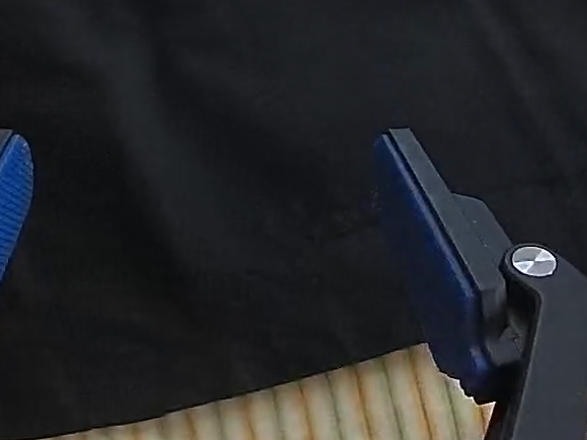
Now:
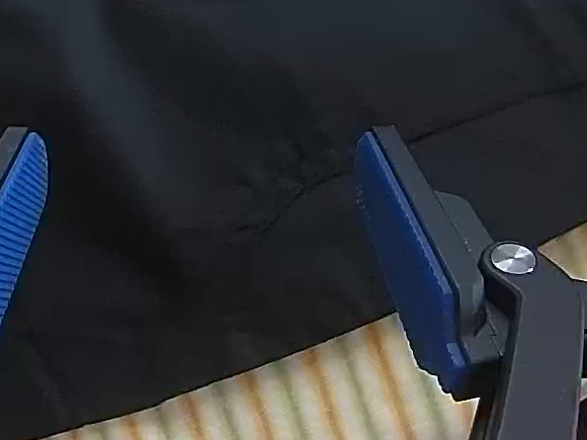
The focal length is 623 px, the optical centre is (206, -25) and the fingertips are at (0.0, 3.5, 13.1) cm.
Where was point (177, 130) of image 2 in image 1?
[207, 184]
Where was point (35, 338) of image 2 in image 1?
[59, 348]
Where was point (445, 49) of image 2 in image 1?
[448, 136]
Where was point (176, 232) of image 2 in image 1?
[197, 271]
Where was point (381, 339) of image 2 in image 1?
[361, 378]
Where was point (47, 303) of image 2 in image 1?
[76, 319]
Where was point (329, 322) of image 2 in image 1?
[319, 359]
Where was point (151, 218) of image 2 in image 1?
[176, 258]
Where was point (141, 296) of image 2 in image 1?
[163, 321]
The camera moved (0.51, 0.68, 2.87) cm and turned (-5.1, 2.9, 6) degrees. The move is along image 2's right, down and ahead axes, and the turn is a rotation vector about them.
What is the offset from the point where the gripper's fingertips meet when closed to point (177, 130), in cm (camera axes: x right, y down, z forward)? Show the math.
In image 1: (207, 184)
Lens distortion: too large to triangulate
Depth by eye: about 17.9 cm
Right of the camera: about -0.9 cm
Down from the camera: about 4.6 cm
Offset = (right, down, depth) - fingertips = (-0.9, 4.6, 17.9) - (0.0, 3.5, 13.1) = (-0.9, 1.1, 4.8) cm
If I closed now, would that point be between the fingertips? no
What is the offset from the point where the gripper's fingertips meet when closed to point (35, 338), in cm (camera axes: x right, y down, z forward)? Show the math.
In image 1: (59, 348)
Lens distortion: too large to triangulate
Depth by eye: about 15.0 cm
Right of the camera: about -4.8 cm
Down from the camera: about 10.3 cm
Offset = (right, down, depth) - fingertips = (-4.8, 10.3, 15.0) - (0.0, 3.5, 13.1) = (-4.8, 6.8, 1.9) cm
If I closed now, would that point be between the fingertips? no
